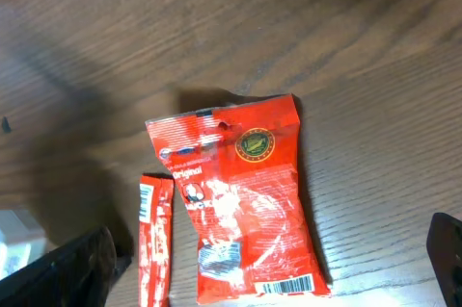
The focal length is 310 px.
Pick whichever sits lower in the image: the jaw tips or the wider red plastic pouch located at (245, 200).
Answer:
the jaw tips
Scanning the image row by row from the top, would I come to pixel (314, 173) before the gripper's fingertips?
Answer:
yes
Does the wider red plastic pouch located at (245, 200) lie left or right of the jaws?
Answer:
left
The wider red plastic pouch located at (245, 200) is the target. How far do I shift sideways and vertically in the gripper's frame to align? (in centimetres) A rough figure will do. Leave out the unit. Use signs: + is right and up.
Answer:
-1, -7
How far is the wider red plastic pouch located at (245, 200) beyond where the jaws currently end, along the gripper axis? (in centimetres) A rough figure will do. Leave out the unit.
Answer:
11
